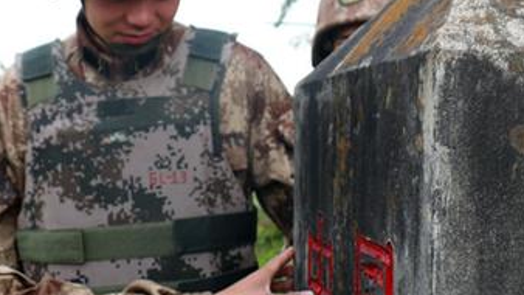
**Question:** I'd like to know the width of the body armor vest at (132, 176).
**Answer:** 0.45 m

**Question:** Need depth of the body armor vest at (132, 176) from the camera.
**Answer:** 2.08 m

